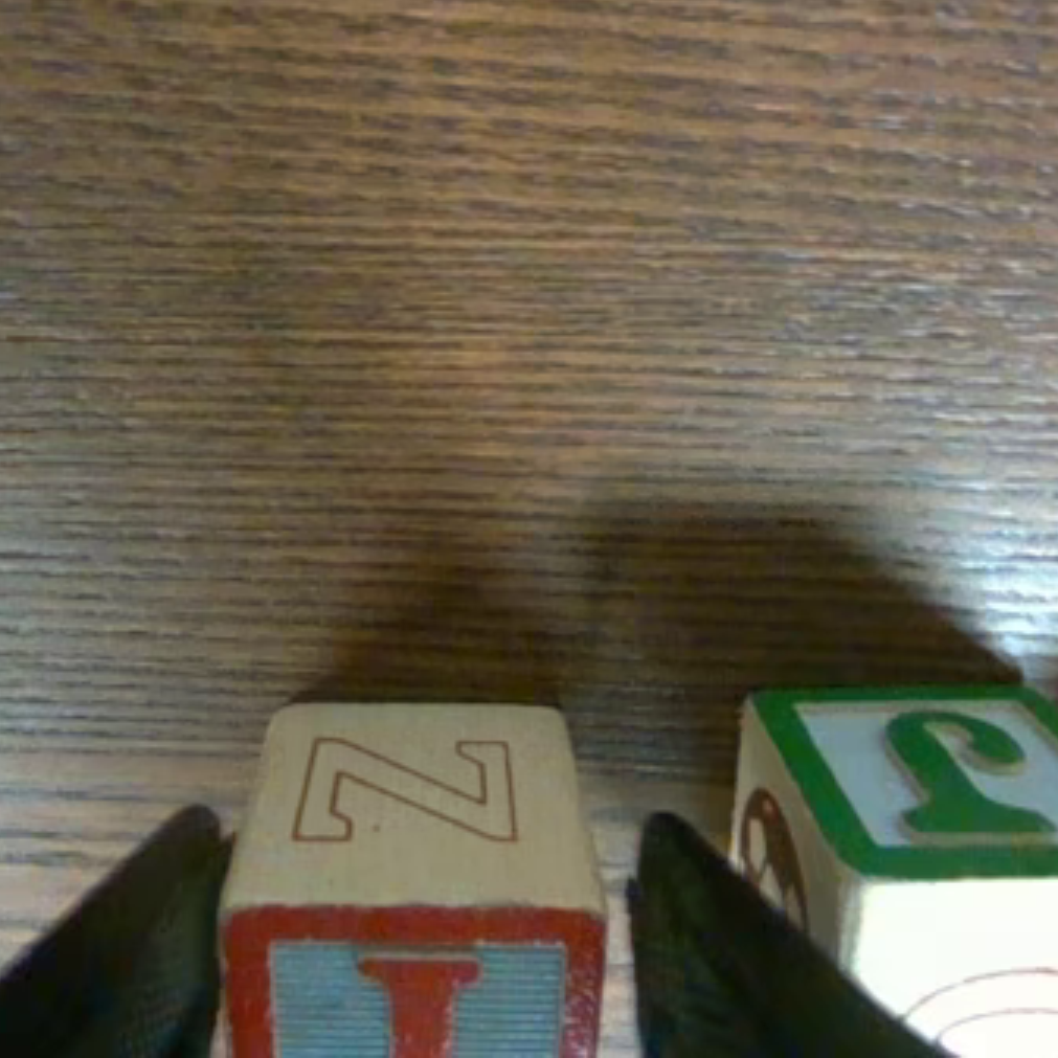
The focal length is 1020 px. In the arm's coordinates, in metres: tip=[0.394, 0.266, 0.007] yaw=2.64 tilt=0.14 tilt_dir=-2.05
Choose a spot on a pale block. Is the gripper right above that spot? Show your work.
Pale block: at (415, 905)
Spot straight below the gripper: (422, 862)
Gap right in the image ≈ 0.001 m
Gap up in the image ≈ 0.009 m, after correcting for the viewing angle (in raw pixels, the point is below the landing spot)
Image right, in the arm's axes = (cos(yaw), sin(yaw)) = (cos(2.64), sin(2.64)) = (-0.877, 0.481)
Image up, in the arm's axes = (-sin(yaw), cos(yaw)) = (-0.481, -0.877)
Move = gap right * image right + gap up * image up = 0.001 * (-0.877, 0.481) + 0.009 * (-0.481, -0.877) = (-0.005, -0.007) m
Target = tip + move = (0.394, 0.266) + (-0.005, -0.007) = (0.389, 0.259) m
Length of the move = sqrt((-0.005)^2 + (-0.007)^2) = 0.009 m
Lined up (within 0.02 m)? 0.009 < 0.02, so yes
